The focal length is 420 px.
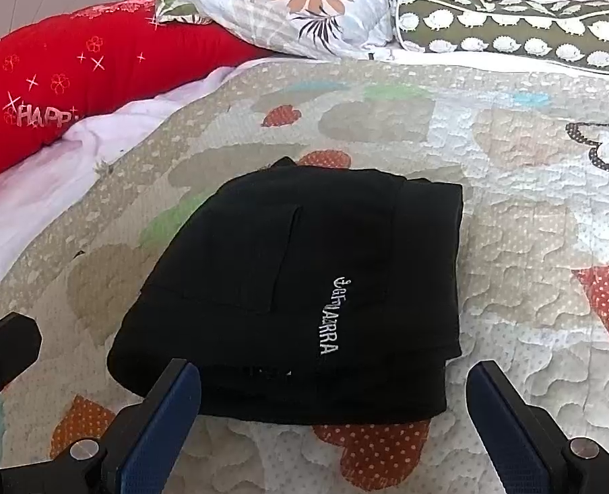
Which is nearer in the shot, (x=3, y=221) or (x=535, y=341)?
(x=535, y=341)

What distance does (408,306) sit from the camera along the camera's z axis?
0.650ft

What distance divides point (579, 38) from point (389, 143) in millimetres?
381

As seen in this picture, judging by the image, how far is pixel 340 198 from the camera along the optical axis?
0.830ft

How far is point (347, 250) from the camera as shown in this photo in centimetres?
23.4

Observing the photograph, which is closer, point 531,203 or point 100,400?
point 100,400

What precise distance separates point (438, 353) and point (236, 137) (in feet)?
1.213

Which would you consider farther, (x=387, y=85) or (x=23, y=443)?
(x=387, y=85)

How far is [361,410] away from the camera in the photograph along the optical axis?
0.618ft

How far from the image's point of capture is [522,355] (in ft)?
0.655

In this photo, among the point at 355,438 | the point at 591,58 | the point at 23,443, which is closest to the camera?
the point at 355,438

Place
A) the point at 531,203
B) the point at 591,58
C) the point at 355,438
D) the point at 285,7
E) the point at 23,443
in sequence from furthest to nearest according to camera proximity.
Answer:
the point at 285,7
the point at 591,58
the point at 531,203
the point at 23,443
the point at 355,438

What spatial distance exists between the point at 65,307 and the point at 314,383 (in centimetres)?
24.7

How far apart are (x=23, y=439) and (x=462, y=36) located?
0.709m

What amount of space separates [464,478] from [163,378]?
5.68 inches

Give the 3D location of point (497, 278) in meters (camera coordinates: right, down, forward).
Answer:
(0.122, 0.020, 0.243)

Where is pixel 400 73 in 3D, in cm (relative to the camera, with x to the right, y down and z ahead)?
(13.2, -24.6, 53.8)

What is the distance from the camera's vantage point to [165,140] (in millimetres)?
509

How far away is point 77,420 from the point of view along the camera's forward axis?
223 mm

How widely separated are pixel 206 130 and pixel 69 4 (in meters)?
1.578

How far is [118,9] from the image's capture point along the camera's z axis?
0.661 m

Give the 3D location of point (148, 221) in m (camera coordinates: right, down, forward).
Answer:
(-0.152, -0.025, 0.383)

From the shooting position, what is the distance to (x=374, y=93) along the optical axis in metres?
0.476
